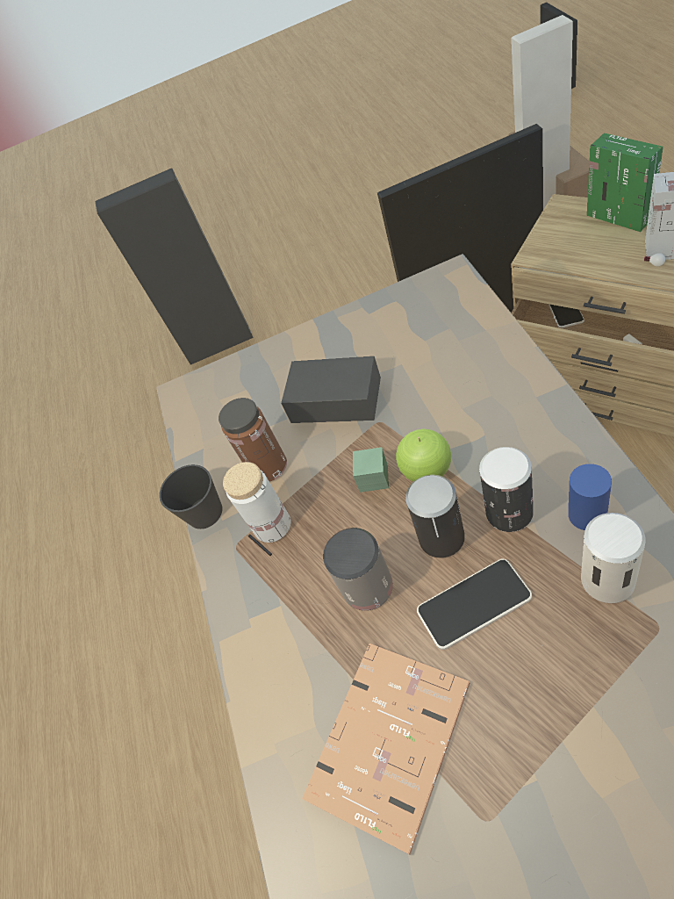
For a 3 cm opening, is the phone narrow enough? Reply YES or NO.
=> NO.
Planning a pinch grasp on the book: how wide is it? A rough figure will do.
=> 14 cm.
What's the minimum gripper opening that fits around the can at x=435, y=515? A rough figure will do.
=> 6 cm.
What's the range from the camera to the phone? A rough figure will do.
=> 89 cm.
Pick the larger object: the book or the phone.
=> The book.
